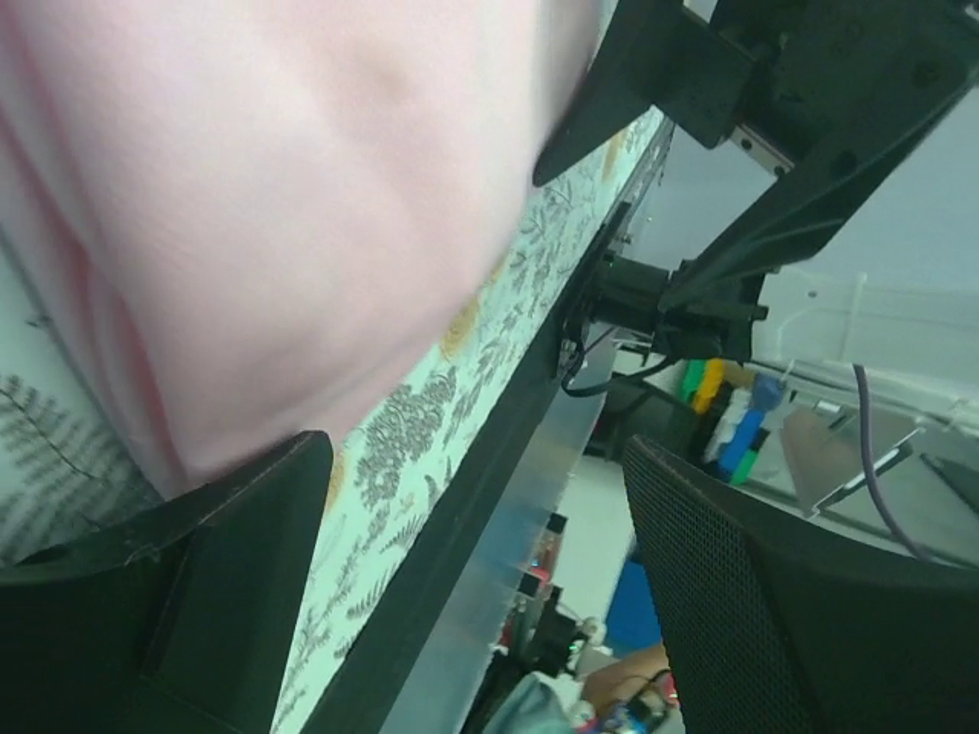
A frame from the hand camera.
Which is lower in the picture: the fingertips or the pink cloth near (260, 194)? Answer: In the picture, the fingertips appear lower than the pink cloth near (260, 194).
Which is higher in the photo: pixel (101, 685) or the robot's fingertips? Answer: In the photo, the robot's fingertips appear higher than pixel (101, 685).
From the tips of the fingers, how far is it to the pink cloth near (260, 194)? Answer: Around 77 millimetres to the pink cloth near (260, 194).
